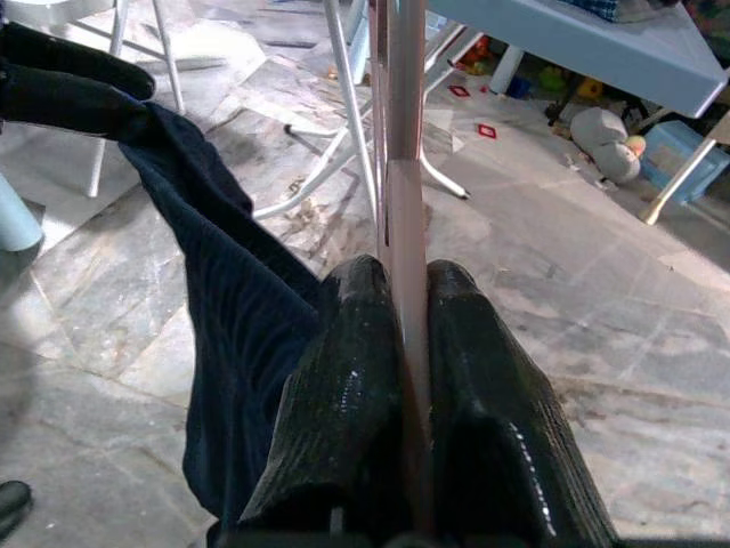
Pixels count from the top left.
From the viewpoint of this photo, pixel (43, 332) is 92.5cm away.
The camera depth at pixel (324, 262) is 121.0cm.
Along the viewing axis, pixel (683, 355) lies beyond pixel (74, 85) by 111.8cm.
